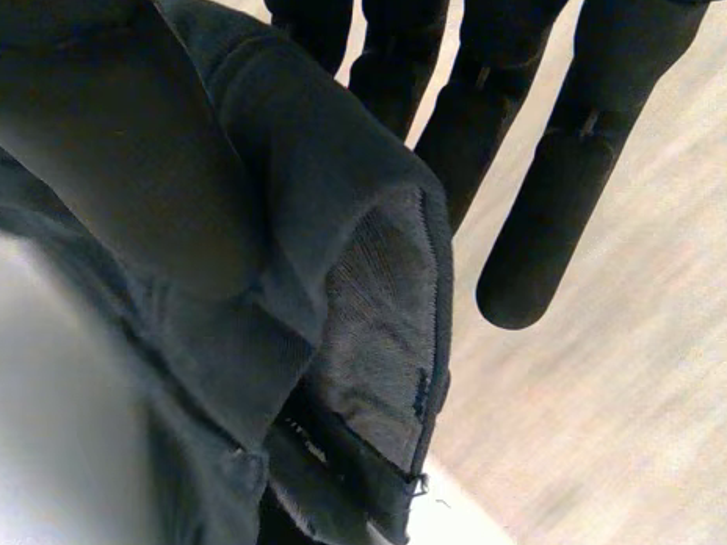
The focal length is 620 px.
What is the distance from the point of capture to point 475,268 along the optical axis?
596mm

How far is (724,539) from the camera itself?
462mm

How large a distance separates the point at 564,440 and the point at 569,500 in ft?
0.163

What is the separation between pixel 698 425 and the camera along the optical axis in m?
0.480

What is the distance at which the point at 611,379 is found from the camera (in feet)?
1.697

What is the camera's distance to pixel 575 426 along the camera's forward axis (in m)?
0.528

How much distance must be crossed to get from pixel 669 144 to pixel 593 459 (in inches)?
10.31

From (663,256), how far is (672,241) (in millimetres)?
13

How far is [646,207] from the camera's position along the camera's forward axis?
515mm

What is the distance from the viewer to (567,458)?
52.8cm

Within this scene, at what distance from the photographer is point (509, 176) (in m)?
0.572

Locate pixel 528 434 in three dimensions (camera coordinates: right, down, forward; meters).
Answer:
(0.145, 0.144, 0.549)

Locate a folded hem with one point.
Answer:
(361, 326)

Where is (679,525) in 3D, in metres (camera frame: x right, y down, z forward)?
(0.243, 0.195, 0.479)

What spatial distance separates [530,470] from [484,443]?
0.152ft
